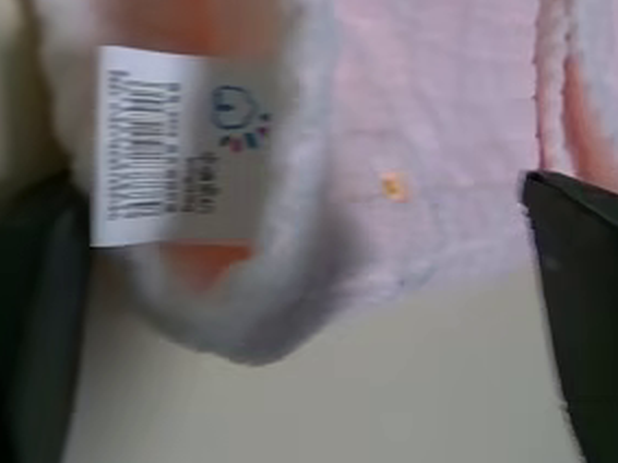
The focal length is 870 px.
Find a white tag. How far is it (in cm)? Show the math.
Position in the image: (180, 147)
Edge pixels: (174, 242), (189, 55)
Size in the image = √((189 − 174)² + (242 − 55)²) = 188 px
True size ≈ 2.7 cm
Depth = focal length × true size / size in the image = 870 × 2.7 / 188 = 12.5 cm
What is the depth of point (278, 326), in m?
0.125
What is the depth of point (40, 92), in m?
0.130
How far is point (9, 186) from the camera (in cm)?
12.3
